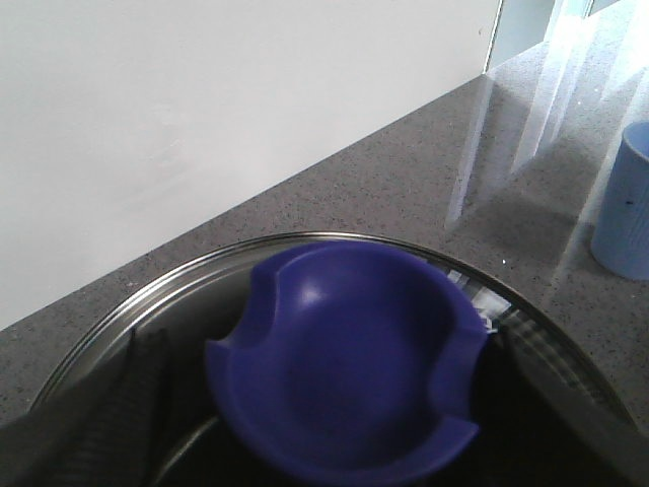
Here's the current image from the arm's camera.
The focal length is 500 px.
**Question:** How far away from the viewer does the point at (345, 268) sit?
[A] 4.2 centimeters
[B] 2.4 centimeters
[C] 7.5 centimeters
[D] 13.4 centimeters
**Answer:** D

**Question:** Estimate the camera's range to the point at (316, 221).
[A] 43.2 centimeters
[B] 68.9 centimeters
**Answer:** A

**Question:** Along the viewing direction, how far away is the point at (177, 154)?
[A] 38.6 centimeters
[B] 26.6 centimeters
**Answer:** A

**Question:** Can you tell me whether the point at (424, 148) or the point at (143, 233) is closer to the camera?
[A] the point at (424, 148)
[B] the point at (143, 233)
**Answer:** B

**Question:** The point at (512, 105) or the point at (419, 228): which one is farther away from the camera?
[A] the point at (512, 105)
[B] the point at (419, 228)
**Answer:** A

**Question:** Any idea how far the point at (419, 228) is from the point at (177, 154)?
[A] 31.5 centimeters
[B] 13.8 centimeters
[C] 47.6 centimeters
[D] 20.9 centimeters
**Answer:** D

